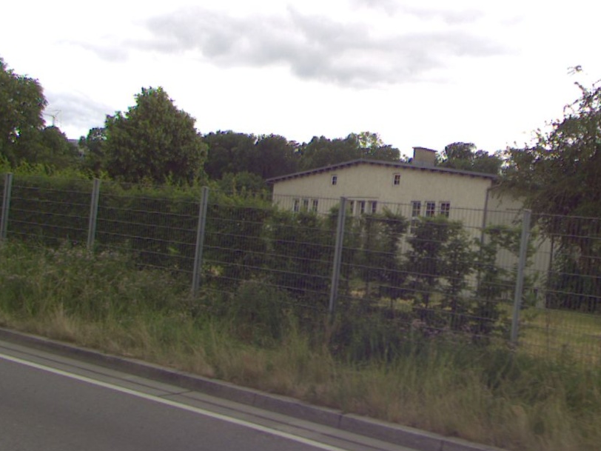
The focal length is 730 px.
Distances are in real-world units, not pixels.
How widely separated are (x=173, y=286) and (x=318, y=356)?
4.04m

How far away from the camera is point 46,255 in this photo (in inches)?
503

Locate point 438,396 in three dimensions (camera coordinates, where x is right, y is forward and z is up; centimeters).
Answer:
(133, 685, -158)

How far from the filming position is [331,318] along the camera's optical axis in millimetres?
9378

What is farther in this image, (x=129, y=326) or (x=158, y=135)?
(x=158, y=135)

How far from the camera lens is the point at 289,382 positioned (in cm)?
726

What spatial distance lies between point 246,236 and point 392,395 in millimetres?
5580

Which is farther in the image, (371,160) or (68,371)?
(371,160)

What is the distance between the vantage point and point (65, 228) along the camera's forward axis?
14909 mm

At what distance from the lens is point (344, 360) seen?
8948 millimetres

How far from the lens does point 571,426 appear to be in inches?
246

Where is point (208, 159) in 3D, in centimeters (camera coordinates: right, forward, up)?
(-596, 4948, 411)

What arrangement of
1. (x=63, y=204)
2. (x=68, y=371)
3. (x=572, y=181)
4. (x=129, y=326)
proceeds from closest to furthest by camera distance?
(x=68, y=371), (x=129, y=326), (x=63, y=204), (x=572, y=181)

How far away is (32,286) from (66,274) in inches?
22.7

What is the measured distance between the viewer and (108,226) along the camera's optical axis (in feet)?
47.1

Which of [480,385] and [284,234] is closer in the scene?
[480,385]

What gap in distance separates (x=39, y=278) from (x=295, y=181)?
38433 millimetres

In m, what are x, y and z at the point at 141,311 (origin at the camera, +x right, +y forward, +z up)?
(-2.22, 10.56, -1.17)

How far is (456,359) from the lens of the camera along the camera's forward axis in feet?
23.9

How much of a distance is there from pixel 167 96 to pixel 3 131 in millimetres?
10288

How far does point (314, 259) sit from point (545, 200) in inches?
687

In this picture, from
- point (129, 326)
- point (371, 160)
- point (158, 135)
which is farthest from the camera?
point (158, 135)

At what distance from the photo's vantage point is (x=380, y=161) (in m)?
41.2
